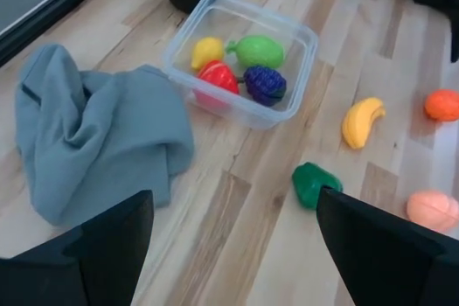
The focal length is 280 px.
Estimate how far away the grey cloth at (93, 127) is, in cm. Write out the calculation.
Real size ≈ 18.2 cm
Edges: (18, 144), (184, 107)
Apparent size = √((184 − 18)² + (144 − 107)²) = 170 px
Depth = focal length × real size ÷ apparent size = 280 × 18.2 ÷ 170 = 30.0 cm
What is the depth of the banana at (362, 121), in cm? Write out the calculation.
Real size ≈ 3.7 cm
Edges: (348, 111), (371, 127)
Apparent size = √((371 − 348)² + (127 − 111)²) = 28 px
Depth = focal length × real size ÷ apparent size = 280 × 3.7 ÷ 28 = 37.0 cm
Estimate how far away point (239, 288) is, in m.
0.293
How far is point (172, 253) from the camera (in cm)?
29.8
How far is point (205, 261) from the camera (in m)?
0.299
